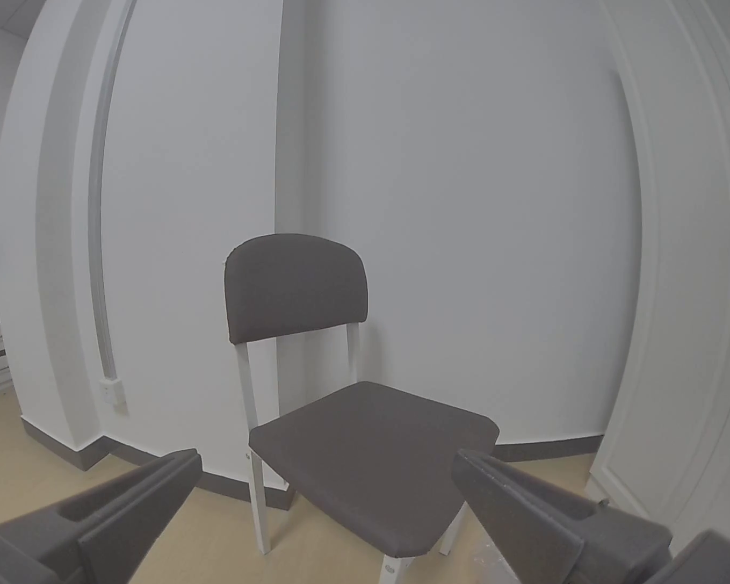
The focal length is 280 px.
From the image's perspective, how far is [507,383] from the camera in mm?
923

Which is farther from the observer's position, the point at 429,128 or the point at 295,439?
the point at 429,128

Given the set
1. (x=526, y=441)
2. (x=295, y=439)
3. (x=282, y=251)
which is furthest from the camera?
(x=526, y=441)

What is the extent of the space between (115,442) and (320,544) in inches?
34.13

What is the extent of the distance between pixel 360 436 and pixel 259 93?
80.2 centimetres

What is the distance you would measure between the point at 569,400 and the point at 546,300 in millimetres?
429

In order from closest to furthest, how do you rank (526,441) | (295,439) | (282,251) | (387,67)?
1. (295,439)
2. (282,251)
3. (387,67)
4. (526,441)

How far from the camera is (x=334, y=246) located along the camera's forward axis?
652 mm

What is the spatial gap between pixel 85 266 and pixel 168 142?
493 mm

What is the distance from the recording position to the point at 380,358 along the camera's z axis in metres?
0.928

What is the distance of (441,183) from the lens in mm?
862

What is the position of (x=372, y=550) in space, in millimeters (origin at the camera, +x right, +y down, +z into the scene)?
(47, 698, 570)

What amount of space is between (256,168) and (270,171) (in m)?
0.038

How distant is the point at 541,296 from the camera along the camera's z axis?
0.888 metres

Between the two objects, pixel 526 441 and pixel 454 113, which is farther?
pixel 526 441

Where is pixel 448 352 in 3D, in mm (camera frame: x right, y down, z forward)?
(284, 199, 918)

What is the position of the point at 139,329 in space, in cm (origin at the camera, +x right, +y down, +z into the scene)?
(-66.8, 10.2, 65.6)

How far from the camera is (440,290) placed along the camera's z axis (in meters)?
0.898

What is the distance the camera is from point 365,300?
725mm

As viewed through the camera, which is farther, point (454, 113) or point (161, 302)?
point (454, 113)

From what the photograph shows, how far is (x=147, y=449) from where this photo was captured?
70.8 cm

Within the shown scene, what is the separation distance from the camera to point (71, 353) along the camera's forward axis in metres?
0.625

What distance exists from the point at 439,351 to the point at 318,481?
66.4 cm
